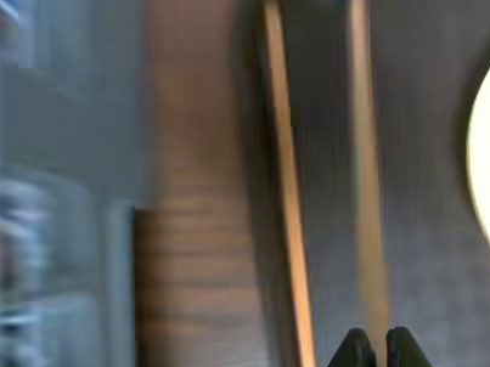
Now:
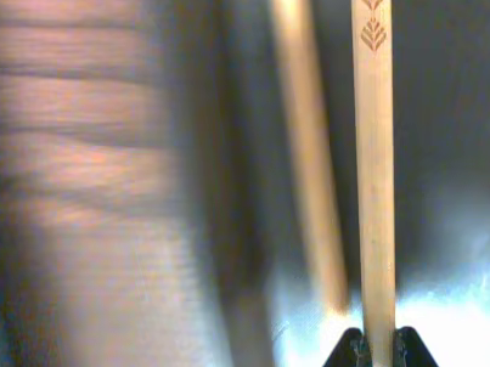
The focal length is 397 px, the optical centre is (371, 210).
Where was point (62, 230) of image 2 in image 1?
[183, 338]
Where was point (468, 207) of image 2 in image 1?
[396, 300]
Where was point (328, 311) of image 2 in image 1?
hidden
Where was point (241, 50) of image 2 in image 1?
[284, 238]
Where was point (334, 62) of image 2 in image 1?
[328, 240]
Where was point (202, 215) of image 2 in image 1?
[263, 320]
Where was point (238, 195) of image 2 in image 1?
[283, 307]
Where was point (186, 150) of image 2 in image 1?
[256, 287]
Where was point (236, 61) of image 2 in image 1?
[282, 243]
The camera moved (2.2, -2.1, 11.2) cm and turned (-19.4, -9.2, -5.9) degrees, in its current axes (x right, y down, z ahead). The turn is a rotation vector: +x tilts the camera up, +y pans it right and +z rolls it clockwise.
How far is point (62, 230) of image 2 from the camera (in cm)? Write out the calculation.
In image 1: (183, 338)
Lens distortion: small
With the camera's turn undone = (183, 338) rotated by (19.4, 9.2, 5.9) degrees = (258, 181)
Parallax in x = 258 - 62 = 196 px
Pixels from centre = 258 - 371 = -113 px
Depth = (focal length · move right - pixels from centre · move ahead) / parallax = (397 · 2.2 - (-113) · 11.2) / 196 = (873.4 - (-1265.6)) / 196 = 2139 / 196 = 10.9 cm
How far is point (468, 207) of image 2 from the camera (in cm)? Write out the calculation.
In image 1: (396, 300)
Lens distortion: small
With the camera's turn undone = (396, 300) rotated by (19.4, 9.2, 5.9) degrees = (458, 170)
Parallax in y = 170 - 207 = -37 px
Pixels from centre = 170 - 210 = -40 px
Depth = (focal length · move down - pixels from centre · move ahead) / parallax = (397 · (-2.1) - (-40) · 11.2) / (-37) = (-833.7 - (-448)) / (-37) = -385.7 / (-37) = 10.4 cm
